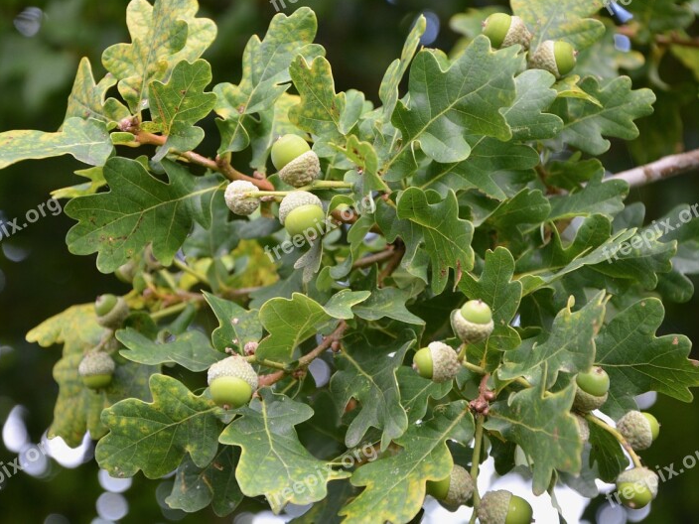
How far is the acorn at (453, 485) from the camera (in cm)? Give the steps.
Edges: (427, 495), (467, 470)
Real size ≈ 2.1 cm
Size in pixels = √((467 - 427)² + (495 - 470)²) = 47 px
Focal length ≈ 2750 px
Depth = focal length × real size / size in pixels = 2750 × 2.1 / 47 = 122.9 cm
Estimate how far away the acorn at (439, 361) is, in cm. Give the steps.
Edges: (412, 364), (460, 364)
Real size ≈ 2.1 cm
Size in pixels = 460 - 412 = 48 px
Depth = focal length × real size / size in pixels = 2750 × 2.1 / 48 = 120.3 cm
